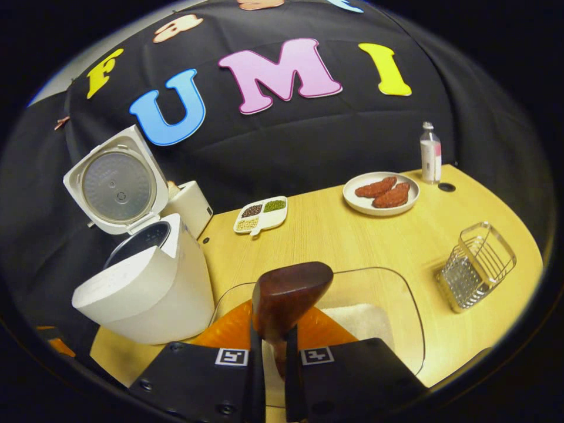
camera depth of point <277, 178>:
68 centimeters
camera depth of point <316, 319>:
10 centimeters
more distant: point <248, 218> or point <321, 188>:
point <321, 188>
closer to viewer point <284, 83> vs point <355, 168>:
point <284, 83>
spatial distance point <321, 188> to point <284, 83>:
45 centimeters
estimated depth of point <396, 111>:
51 centimeters
